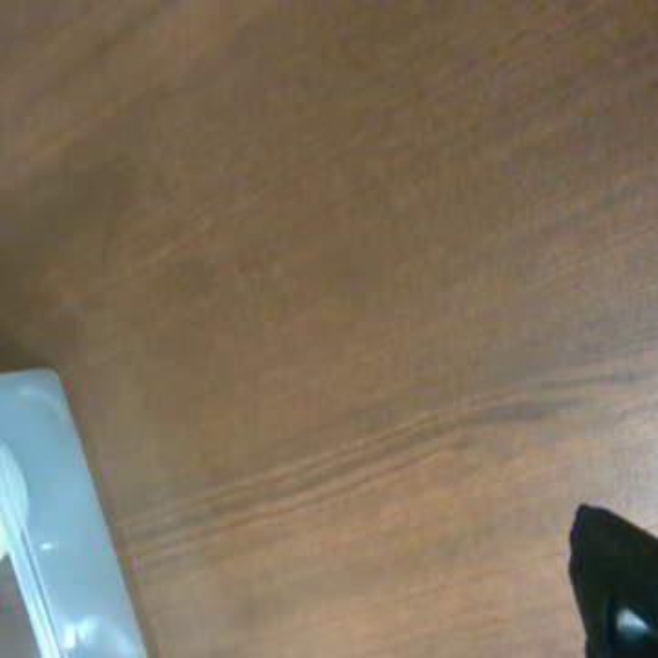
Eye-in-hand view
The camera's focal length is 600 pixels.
1. my fingertips and the container at pixel 50,611: how far apart?
My estimate: 0.264 meters.
